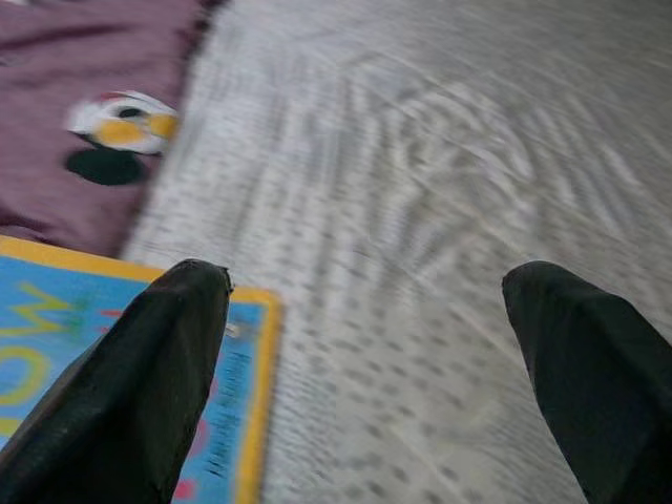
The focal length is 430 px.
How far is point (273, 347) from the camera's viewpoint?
268 mm

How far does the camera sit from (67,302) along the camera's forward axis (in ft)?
0.801

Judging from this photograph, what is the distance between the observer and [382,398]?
0.263m

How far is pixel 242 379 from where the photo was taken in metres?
0.249

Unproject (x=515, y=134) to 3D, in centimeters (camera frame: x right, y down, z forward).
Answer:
(20.9, -13.4, 49.8)

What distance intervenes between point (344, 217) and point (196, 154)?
152 millimetres

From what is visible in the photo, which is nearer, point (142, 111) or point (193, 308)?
point (193, 308)

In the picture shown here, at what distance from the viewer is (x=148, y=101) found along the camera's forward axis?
410 mm

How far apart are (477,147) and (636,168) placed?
190mm

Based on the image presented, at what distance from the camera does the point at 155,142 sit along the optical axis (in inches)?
14.89

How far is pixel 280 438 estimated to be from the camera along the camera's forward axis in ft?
0.786

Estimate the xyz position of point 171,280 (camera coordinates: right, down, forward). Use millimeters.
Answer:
(-30, 6, 79)

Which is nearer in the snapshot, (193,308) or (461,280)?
(193,308)

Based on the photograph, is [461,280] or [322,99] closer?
[461,280]

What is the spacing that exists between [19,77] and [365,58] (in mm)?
392

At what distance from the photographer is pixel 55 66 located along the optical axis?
41.0 centimetres

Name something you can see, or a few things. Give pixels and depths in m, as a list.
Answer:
- book [50, 334]: 0.232 m

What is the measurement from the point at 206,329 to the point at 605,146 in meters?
0.566
